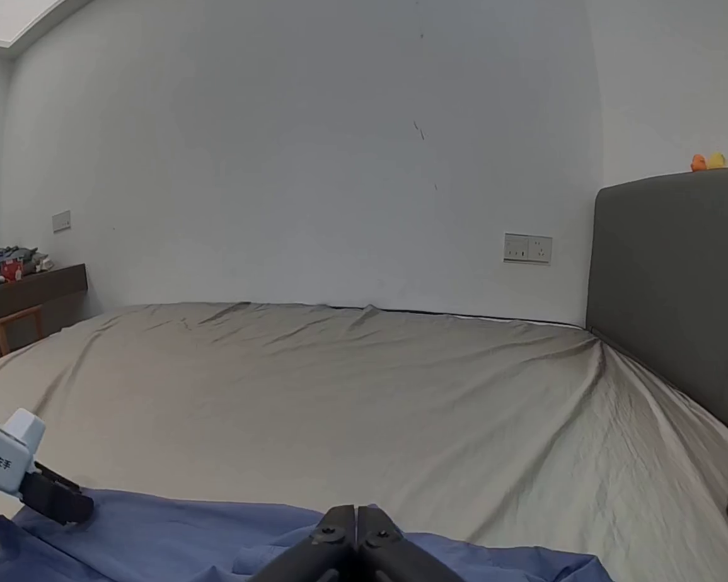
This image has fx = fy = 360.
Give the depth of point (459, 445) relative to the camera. about 1.5 ft
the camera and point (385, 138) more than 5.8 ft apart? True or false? false
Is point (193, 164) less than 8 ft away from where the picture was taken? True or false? true
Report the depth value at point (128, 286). about 4.7 ft
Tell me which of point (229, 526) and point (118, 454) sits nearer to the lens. point (229, 526)
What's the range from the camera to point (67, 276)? about 4.4 ft
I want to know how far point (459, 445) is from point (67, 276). about 6.0 ft
